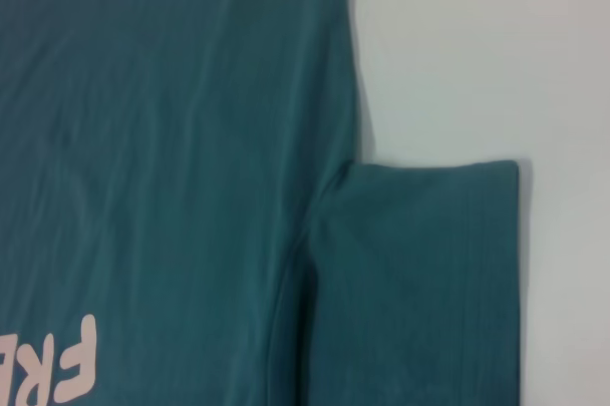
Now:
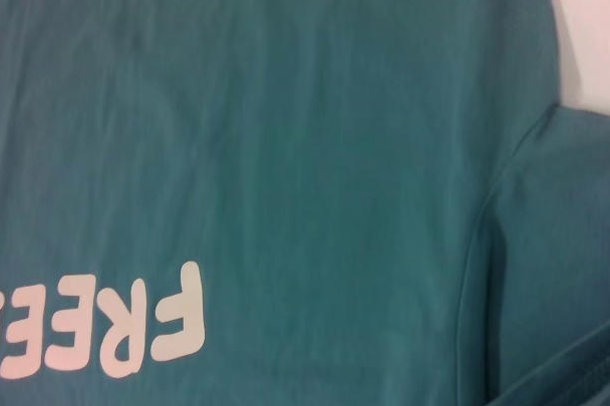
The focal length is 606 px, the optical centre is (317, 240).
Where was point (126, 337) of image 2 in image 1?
[36, 385]
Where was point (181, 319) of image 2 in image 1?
[78, 365]
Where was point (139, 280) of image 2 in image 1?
[50, 334]
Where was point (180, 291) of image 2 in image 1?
[79, 341]
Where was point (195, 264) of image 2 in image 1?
[92, 316]
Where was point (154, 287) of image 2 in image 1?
[60, 339]
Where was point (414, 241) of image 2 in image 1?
[250, 279]
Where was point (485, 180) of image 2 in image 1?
[299, 225]
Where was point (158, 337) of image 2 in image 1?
[60, 382]
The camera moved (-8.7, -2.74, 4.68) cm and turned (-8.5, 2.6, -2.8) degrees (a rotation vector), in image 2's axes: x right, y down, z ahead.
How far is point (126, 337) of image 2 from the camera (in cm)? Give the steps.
Match in image 1: (36, 385)
Lens distortion: small
With the camera's turn undone = (36, 385) rotated by (8.5, -2.6, 2.8) degrees = (4, 280)
Shift in x = 4 − 126 = -122 px
Pixels from centre = 4 − 317 = -313 px
Depth = (focal length × move right − pixels from centre × move ahead) / shift = (606 × (-8.7) − (-313) × 4.68) / (-122) = (-5272.2 − (-1464.84)) / (-122) = -3807.36 / (-122) = 31.2 cm
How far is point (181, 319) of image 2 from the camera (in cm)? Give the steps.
Match in image 1: (78, 365)
Lens distortion: small
With the camera's turn undone = (78, 365) rotated by (8.5, -2.6, 2.8) degrees = (47, 262)
Shift in x = 47 − 181 = -134 px
Pixels from centre = 47 − 317 = -270 px
Depth = (focal length × move right − pixels from centre × move ahead) / shift = (606 × (-8.7) − (-270) × 4.68) / (-134) = (-5272.2 − (-1263.6)) / (-134) = -4008.6 / (-134) = 29.9 cm
